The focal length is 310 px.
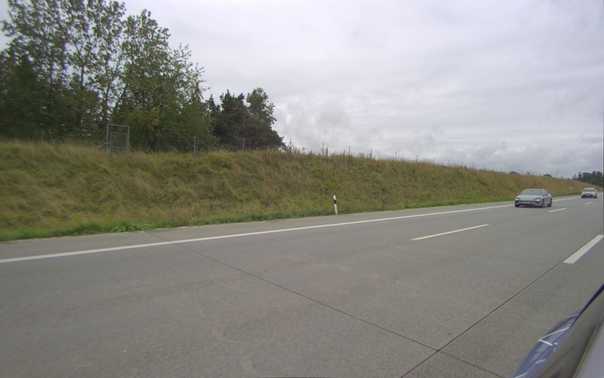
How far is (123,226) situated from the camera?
10.9 m

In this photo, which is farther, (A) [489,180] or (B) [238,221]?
(A) [489,180]

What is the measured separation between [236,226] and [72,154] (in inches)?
417

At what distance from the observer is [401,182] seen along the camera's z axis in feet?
105

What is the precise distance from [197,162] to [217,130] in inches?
1005

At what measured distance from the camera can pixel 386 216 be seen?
51.5 feet

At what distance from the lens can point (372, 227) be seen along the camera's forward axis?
37.7 ft

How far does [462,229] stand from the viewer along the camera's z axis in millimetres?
11156

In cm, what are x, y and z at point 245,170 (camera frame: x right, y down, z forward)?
(-367, -99, 2174)

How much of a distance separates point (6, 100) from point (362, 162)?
28.5 meters

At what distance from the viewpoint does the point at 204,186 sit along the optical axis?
18224 millimetres

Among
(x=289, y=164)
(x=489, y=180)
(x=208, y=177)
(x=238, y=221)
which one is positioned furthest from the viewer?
(x=489, y=180)

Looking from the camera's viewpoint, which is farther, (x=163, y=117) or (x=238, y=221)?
(x=163, y=117)

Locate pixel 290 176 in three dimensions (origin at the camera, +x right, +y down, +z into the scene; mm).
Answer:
(-578, -629, 23419)

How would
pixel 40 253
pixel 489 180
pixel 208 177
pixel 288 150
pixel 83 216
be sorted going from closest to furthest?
pixel 40 253 → pixel 83 216 → pixel 208 177 → pixel 288 150 → pixel 489 180

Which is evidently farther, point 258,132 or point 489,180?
point 489,180

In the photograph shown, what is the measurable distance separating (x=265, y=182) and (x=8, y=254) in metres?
15.3

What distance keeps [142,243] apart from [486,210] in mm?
19943

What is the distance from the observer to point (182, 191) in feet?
56.7

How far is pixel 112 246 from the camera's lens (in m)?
7.76

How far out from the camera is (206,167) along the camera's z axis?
64.5 ft

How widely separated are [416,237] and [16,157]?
1745cm

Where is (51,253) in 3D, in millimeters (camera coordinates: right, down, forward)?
(-5448, 1445, 6891)
